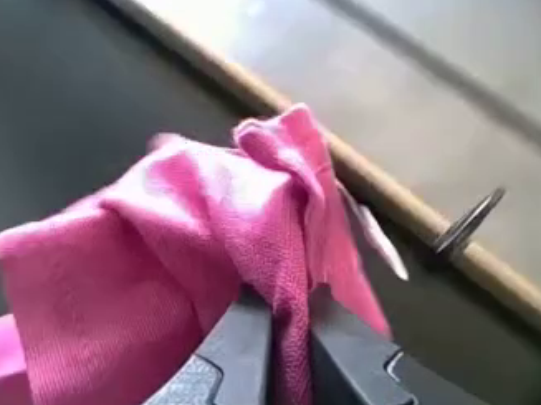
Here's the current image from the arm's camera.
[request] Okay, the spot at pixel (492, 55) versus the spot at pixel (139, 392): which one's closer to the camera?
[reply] the spot at pixel (139, 392)
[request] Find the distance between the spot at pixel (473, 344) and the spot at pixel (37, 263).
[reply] 0.458 metres
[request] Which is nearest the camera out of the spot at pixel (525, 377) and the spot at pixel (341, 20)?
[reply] the spot at pixel (525, 377)
